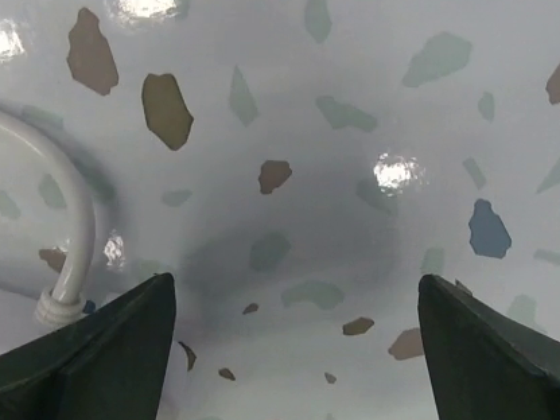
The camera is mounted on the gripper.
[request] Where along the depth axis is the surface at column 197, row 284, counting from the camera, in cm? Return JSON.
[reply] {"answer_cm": 16.1}
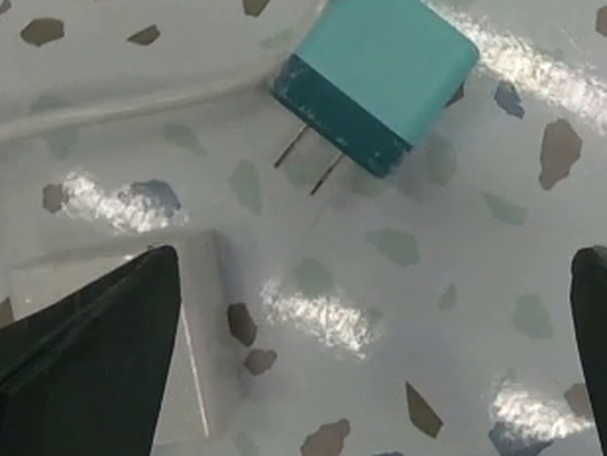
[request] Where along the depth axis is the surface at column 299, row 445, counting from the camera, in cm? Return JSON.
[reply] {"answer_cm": 24.7}
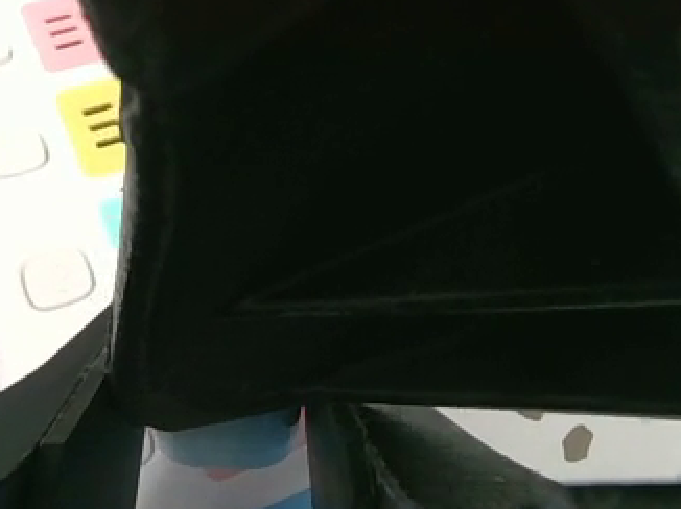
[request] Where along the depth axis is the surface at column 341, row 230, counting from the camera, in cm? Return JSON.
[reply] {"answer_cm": 7.4}
